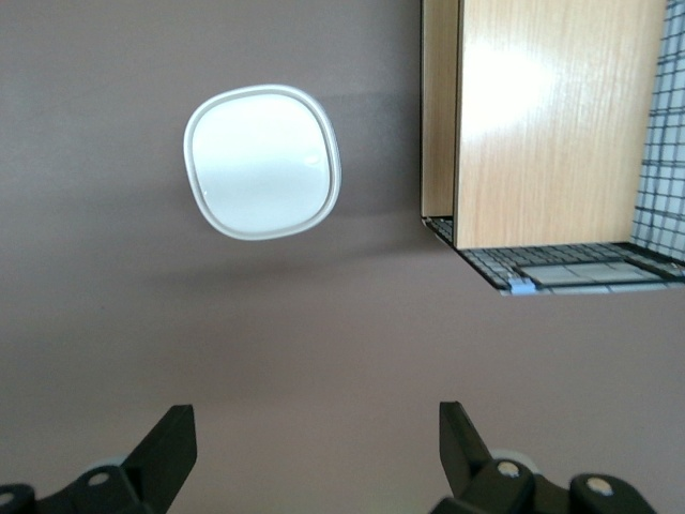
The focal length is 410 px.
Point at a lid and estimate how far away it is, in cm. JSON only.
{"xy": [262, 162], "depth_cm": 35.6}
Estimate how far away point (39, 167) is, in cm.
48.7
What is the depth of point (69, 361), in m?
0.558
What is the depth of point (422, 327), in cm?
56.0
